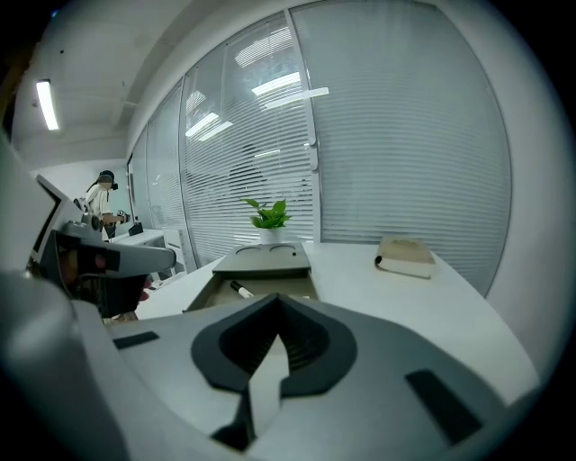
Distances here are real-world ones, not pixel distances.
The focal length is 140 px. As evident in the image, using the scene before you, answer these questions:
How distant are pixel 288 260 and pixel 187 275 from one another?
31.9 centimetres

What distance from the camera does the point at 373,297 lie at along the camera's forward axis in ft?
0.771

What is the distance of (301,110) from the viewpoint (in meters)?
0.507

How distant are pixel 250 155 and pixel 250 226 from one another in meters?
0.395

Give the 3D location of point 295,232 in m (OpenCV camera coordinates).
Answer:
(0.061, 0.016, 0.664)

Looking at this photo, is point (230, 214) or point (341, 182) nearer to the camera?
point (341, 182)

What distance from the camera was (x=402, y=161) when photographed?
404 millimetres

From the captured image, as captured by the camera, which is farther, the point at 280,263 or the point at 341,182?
the point at 341,182

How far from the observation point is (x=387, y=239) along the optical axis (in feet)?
1.421

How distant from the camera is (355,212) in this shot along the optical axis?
0.533m

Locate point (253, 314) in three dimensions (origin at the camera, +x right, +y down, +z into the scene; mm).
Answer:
(-19, 54, 77)

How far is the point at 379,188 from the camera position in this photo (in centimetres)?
47.1

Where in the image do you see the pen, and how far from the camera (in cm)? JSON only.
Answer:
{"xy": [240, 289], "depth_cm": 28.0}

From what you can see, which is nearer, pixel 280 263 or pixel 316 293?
pixel 316 293

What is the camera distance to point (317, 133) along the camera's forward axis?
20.14 inches

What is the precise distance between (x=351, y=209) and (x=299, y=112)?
50.9cm

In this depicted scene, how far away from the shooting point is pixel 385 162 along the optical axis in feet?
1.429

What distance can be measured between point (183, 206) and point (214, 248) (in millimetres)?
465
